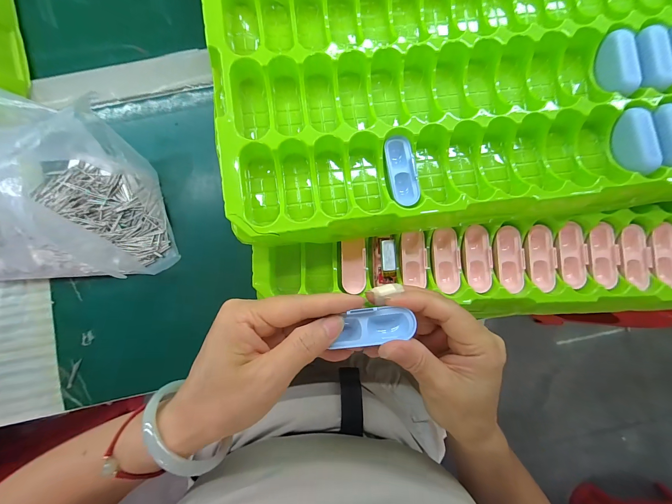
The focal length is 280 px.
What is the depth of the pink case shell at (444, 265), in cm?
27.9
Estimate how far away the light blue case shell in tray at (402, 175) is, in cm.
25.8
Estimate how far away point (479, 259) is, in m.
0.275
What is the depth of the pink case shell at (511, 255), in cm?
27.9
